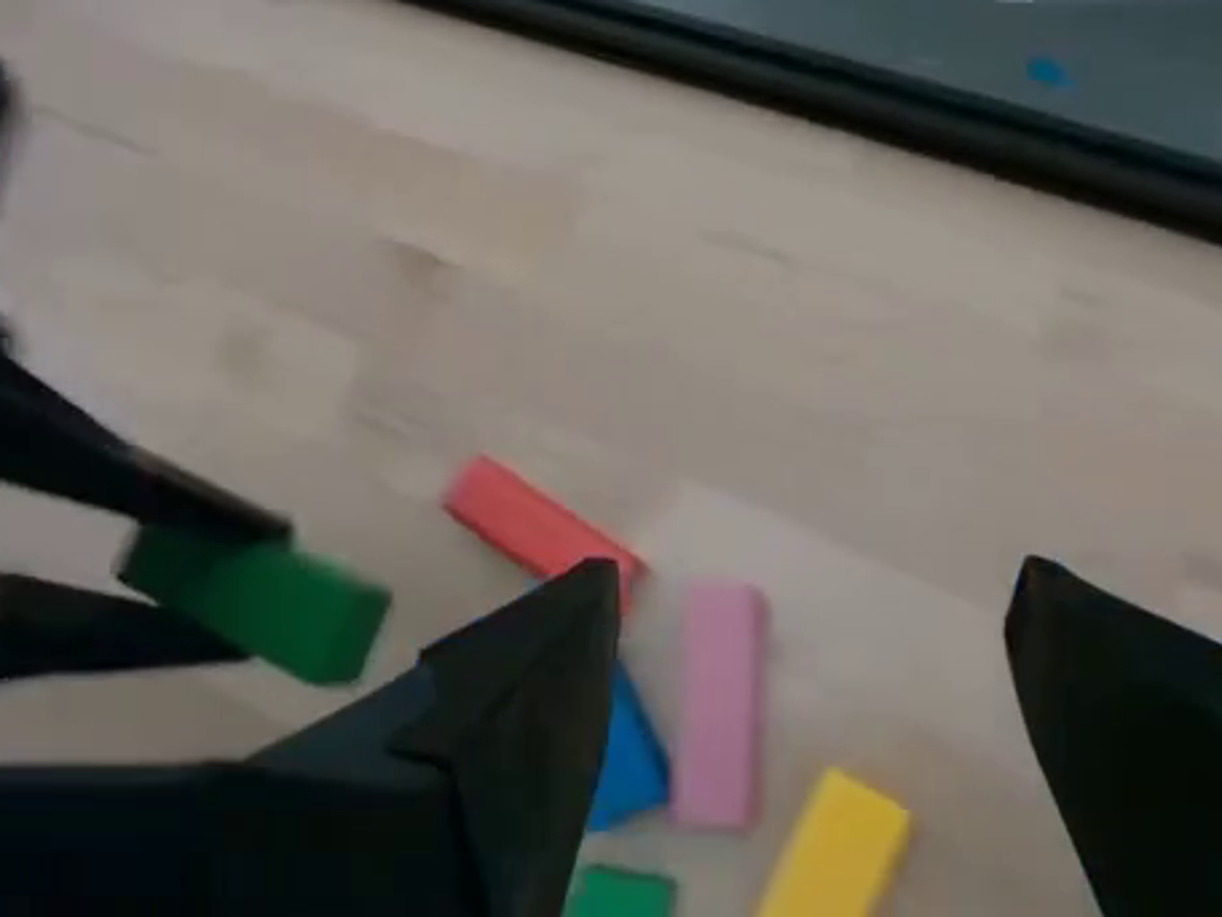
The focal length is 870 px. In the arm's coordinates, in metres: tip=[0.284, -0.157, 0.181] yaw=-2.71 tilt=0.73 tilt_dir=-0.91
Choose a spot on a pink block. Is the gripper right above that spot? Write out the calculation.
Pink block: pixel (719, 703)
Spot straight below the gripper: (892, 685)
Gap right in the image ~ -0.054 m
Gap up in the image ~ -0.006 m
Image right, in the arm's axes = (cos(yaw), sin(yaw)) = (cos(-2.71), sin(-2.71)) = (-0.908, -0.418)
Image up, in the arm's axes = (-sin(yaw), cos(yaw)) = (0.418, -0.908)
Move = gap right * image right + gap up * image up = -0.054 * (-0.908, -0.418) + (-0.006) * (0.418, -0.908) = (0.047, 0.028) m
Goal = tip + move = (0.284, -0.157) + (0.047, 0.028) = (0.331, -0.129) m
Distance to move = sqrt(0.047**2 + 0.028**2) = 0.055 m
Lined up (within 0.02 m)? 0.055 >= 0.02, so no
